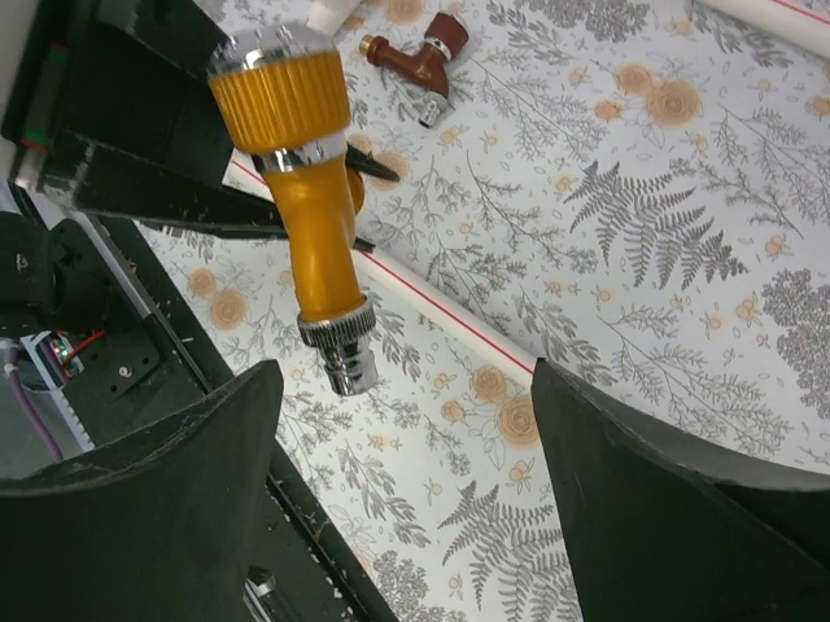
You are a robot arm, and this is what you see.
Compared with the dark reddish-brown faucet at (445,38), which side edge of the frame is the orange-yellow faucet at (278,83) closer to, left or right?
Answer: left
Of left or right, which half of the picture lacks the orange-yellow faucet at (278,83)?
Answer: right
Subtracting the camera distance of the dark reddish-brown faucet at (445,38) from that of the orange-yellow faucet at (278,83), is the result positive or negative?
Answer: negative
